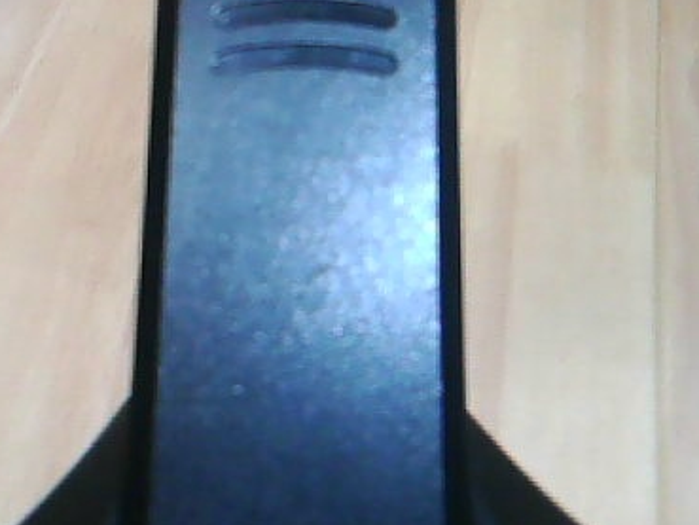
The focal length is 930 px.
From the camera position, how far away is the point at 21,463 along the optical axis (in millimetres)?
262

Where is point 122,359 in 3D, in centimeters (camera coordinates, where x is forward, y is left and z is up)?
(28.0, 6.9, -2.9)

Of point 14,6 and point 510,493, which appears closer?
point 510,493

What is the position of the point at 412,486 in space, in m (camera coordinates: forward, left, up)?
(0.082, -0.005, -0.019)

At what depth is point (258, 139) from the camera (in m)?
0.093

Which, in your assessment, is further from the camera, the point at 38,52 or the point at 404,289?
the point at 38,52

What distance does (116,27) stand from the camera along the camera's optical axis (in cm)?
35.1

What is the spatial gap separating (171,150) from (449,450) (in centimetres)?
3.9

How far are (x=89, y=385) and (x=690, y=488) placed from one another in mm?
175

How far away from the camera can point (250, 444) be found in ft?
0.269

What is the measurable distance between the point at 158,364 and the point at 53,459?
0.196m

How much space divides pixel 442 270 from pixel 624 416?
0.697 ft

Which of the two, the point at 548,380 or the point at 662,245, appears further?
the point at 662,245

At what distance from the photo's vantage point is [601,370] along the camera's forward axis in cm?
29.2

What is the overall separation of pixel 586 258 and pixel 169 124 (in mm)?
239

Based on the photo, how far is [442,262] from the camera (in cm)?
9.1

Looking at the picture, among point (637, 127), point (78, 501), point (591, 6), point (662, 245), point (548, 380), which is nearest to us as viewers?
point (78, 501)

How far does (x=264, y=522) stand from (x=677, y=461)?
0.749ft

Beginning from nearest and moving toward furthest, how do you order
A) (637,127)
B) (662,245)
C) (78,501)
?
(78,501) → (662,245) → (637,127)

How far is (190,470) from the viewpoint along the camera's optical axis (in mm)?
81

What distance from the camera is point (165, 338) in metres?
0.086

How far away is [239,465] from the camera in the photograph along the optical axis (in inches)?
3.19

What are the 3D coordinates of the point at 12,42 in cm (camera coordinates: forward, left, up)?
(34.2, 12.7, 8.3)
